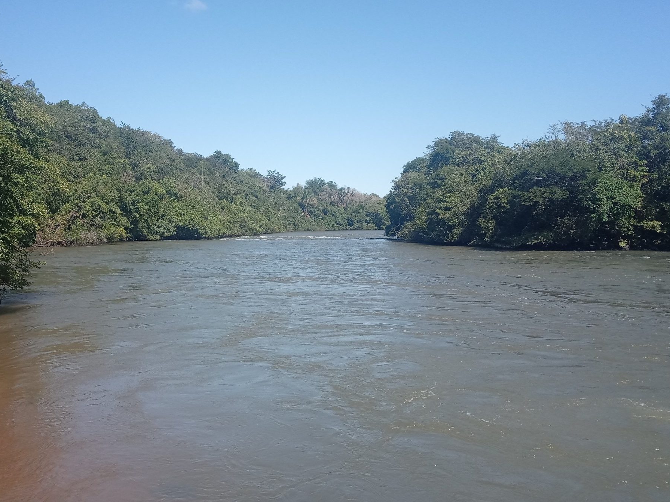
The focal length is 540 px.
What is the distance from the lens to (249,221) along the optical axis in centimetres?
6989

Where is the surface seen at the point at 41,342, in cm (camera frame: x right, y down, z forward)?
(-529, 165, 987)

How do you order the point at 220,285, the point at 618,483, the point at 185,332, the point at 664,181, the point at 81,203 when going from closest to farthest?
the point at 618,483
the point at 185,332
the point at 220,285
the point at 664,181
the point at 81,203

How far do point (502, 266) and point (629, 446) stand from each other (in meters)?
19.0

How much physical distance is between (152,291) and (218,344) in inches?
301

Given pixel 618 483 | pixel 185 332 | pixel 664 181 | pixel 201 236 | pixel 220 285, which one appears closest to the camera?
pixel 618 483

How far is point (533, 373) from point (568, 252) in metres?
25.9

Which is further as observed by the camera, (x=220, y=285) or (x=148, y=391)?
(x=220, y=285)

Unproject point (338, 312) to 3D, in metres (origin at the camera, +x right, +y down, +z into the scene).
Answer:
(0.10, 1.49, 12.91)

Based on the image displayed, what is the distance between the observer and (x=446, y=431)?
578 centimetres

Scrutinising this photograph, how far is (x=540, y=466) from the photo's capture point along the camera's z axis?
4940 millimetres

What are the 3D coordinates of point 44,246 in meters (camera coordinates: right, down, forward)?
(-17.82, -0.25, 33.59)

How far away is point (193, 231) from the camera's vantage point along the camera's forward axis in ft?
179

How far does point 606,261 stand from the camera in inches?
975

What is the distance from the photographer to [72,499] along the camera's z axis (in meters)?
4.45

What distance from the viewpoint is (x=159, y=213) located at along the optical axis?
49.3m

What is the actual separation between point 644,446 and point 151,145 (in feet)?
247

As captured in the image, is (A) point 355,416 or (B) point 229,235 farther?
(B) point 229,235

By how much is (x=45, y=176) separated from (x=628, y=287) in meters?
25.0

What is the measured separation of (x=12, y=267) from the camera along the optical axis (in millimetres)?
11556

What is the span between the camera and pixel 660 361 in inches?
321

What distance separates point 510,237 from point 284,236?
37.8 m

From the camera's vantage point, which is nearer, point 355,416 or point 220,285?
point 355,416
